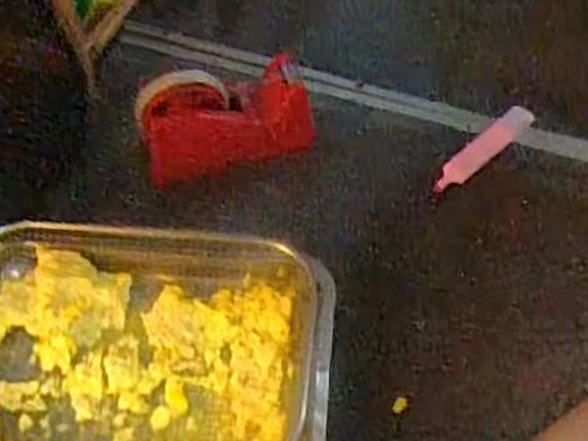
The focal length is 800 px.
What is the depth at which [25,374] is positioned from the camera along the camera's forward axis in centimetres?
64.4

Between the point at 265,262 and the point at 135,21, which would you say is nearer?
the point at 265,262

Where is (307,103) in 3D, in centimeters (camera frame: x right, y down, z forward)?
(1.3, -11.1, 76.1)

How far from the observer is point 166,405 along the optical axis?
62.1 centimetres

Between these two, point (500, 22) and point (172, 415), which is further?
point (500, 22)

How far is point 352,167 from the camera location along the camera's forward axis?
777 mm

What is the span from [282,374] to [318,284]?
76 mm

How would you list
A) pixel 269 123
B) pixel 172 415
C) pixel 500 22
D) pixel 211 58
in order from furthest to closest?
pixel 500 22 > pixel 211 58 > pixel 269 123 > pixel 172 415

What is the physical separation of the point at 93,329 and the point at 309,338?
0.185 meters

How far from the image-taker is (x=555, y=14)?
3.123ft

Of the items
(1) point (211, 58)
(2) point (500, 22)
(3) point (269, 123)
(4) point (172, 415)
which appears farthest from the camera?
(2) point (500, 22)

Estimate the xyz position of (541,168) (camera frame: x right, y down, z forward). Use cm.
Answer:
(23.5, -4.9, 76.5)

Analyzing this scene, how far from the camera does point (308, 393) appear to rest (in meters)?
0.596

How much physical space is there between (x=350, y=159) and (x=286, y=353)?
0.739 ft

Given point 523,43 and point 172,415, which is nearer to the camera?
point 172,415

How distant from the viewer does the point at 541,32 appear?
98.0cm

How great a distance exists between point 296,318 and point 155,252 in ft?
0.434

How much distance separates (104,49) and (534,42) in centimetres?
52.0

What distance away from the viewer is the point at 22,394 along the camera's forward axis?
0.625 meters

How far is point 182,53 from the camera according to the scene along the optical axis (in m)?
0.860

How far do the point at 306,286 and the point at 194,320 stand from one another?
0.322 feet

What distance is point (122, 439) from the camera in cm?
60.1

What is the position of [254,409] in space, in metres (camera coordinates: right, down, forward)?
(-0.030, 0.143, 0.602)
